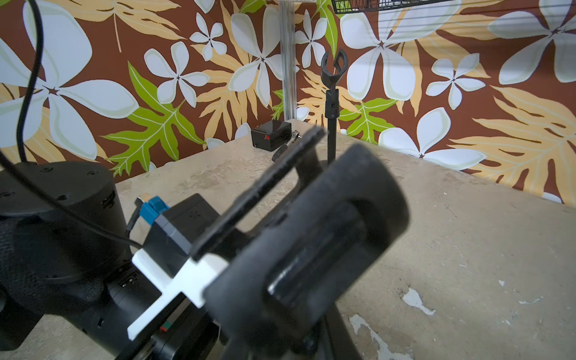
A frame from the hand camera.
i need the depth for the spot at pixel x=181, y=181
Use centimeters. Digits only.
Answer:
46.2
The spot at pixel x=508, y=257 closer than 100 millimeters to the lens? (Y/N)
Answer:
N
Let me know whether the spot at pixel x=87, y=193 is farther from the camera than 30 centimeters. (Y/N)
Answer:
N
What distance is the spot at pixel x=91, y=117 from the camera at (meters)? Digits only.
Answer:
0.438
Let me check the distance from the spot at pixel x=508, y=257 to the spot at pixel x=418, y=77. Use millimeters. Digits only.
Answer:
366
